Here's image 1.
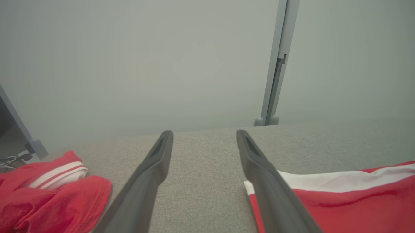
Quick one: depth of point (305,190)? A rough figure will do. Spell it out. Twenty-one centimetres.
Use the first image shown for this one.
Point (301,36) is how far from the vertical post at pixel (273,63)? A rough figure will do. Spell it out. Thirteen centimetres.
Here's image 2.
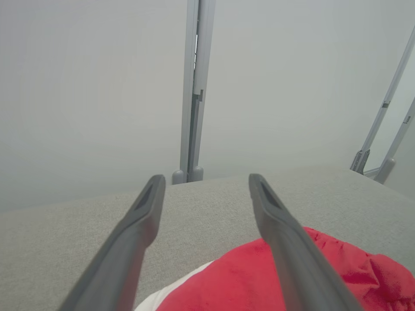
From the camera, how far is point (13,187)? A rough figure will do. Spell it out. Fifty-two centimetres.
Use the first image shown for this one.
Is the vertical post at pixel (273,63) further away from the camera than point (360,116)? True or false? False.
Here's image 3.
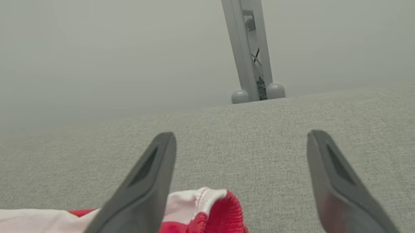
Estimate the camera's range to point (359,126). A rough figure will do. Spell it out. Thirty centimetres.
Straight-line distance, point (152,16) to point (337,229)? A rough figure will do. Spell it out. Sixty-three centimetres.
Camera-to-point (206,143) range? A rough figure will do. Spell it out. Thirty-three centimetres.
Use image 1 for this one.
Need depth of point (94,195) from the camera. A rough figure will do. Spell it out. Twenty centimetres.
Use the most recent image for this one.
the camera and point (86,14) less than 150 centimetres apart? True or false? True.
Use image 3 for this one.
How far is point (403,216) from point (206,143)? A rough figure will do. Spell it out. Nineteen centimetres.
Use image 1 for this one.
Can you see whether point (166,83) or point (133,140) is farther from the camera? Point (166,83).
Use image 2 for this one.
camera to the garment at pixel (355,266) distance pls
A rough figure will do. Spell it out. Eighteen centimetres.
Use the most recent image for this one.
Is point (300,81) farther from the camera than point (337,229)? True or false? True.
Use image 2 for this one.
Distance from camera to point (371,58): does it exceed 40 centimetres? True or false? True.
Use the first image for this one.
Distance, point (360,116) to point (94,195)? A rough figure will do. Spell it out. One hundred nine centimetres.
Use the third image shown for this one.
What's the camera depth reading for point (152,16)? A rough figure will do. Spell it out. Sixty-five centimetres.
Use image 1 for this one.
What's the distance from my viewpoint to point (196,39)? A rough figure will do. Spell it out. Fifty-four centimetres.
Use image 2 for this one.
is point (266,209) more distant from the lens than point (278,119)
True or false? False.
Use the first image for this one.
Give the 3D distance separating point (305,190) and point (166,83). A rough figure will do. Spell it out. Fifty-three centimetres.
